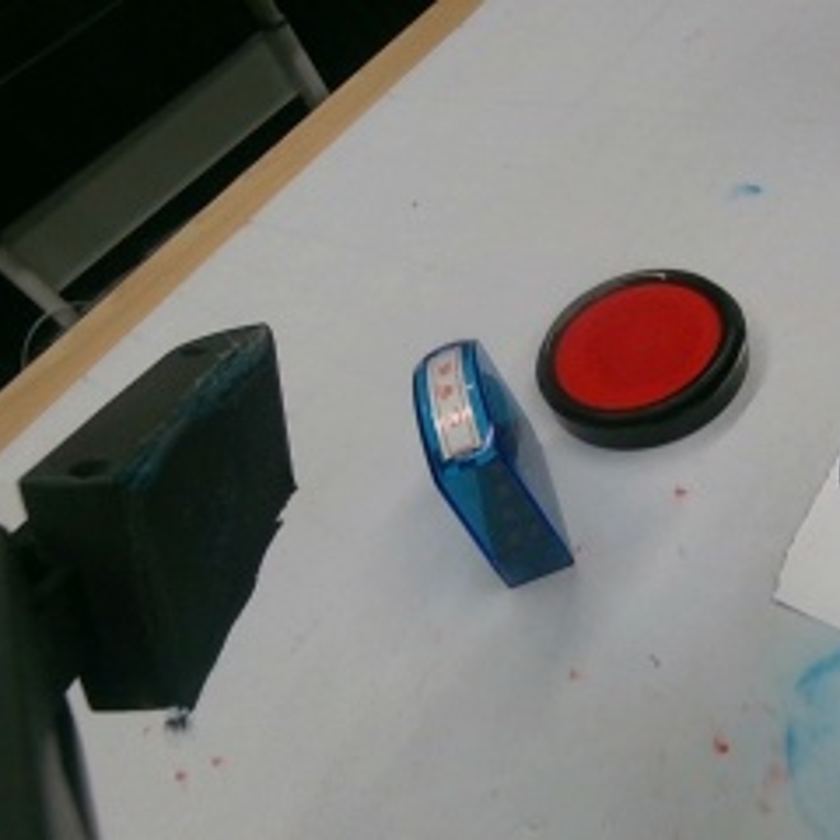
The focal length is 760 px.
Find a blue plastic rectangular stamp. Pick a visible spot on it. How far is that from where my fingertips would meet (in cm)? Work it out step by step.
Where the fingertips would meet: at (562, 387), depth ~ 10.8 cm
Blue plastic rectangular stamp: at (484, 460), depth ~ 18.3 cm
Ahead = object depth - fingertip depth = 18.3 - 10.8 = 7.5 cm
Right of the fingertips ~ -1.5 cm
Down from the fingertips ~ 1.4 cm
Straight-line distance = sqrt(ahead**2 + right**2 + down**2) = sqrt(7.5**2 + (-1.5)**2 + 1.4**2) = 7.8 cm
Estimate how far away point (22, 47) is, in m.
1.311
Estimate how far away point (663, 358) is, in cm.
24.0
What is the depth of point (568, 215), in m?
0.326
